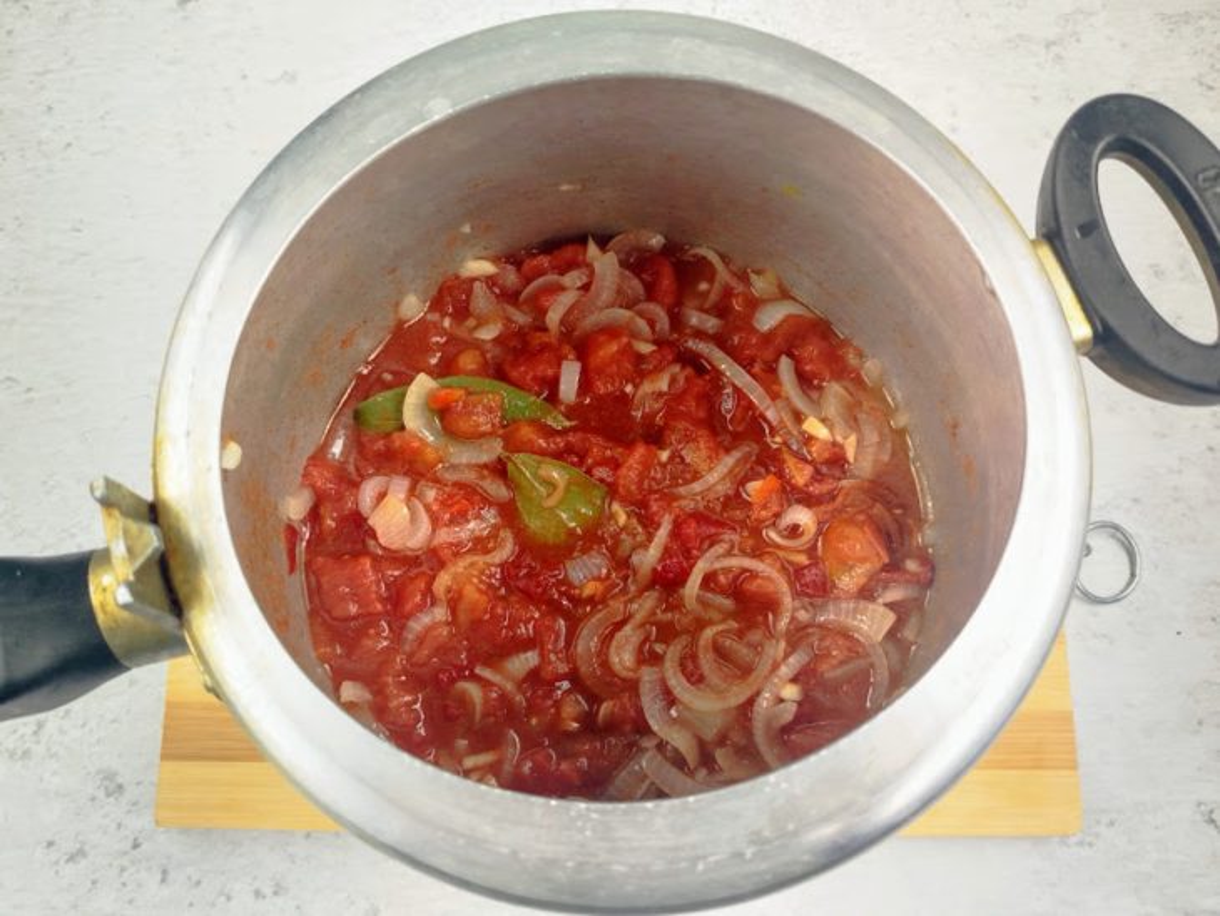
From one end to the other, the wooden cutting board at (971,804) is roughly 28.1 cm.
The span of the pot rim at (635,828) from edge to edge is 21.6 cm.
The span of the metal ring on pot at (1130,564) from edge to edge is 2.8 cm.
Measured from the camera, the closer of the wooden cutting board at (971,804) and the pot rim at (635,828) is the pot rim.
